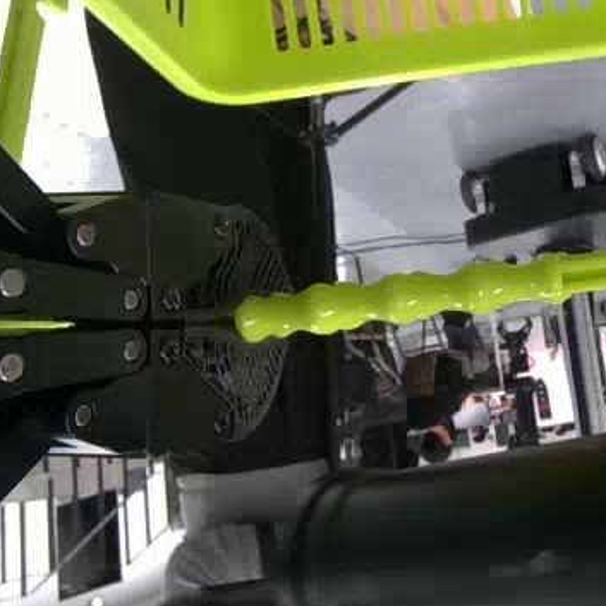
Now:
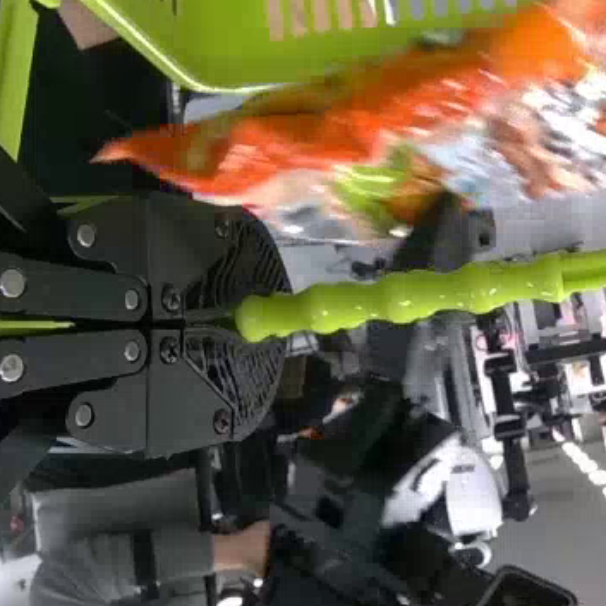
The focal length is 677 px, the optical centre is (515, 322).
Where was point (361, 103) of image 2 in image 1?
moved
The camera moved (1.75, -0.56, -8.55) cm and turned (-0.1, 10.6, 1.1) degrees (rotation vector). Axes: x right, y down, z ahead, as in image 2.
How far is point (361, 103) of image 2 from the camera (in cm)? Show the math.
Match in image 1: it moved, so can't triangulate
Estimated depth: about 20.9 cm
